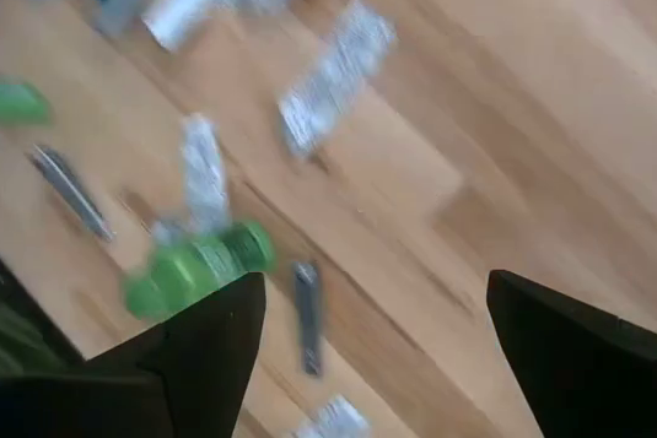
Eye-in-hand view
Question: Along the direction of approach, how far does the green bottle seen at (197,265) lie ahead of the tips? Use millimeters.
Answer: ~71 millimeters

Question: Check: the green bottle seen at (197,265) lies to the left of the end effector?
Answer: yes

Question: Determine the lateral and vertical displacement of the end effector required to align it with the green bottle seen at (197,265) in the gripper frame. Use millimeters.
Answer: 80 millimeters left and 31 millimeters down

